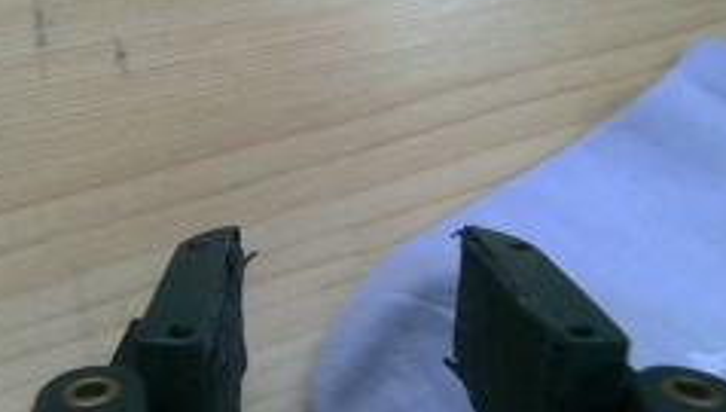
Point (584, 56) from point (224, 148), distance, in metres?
0.105 m
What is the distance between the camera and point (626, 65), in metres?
0.197 m
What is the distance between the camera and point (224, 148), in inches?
6.5 in
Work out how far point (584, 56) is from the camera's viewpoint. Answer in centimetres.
19.7 cm
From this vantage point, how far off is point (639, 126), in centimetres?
17.1 cm
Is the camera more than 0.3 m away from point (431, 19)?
No
